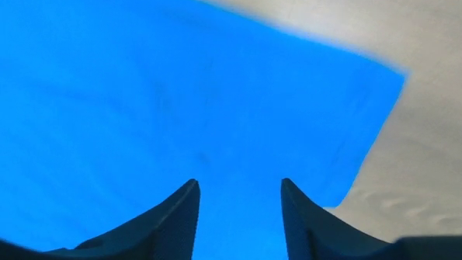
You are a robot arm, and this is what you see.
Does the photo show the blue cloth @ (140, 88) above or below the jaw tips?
above
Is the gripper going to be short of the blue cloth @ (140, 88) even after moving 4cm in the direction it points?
yes
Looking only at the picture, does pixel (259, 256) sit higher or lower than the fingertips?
lower
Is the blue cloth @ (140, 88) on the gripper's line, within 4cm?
no
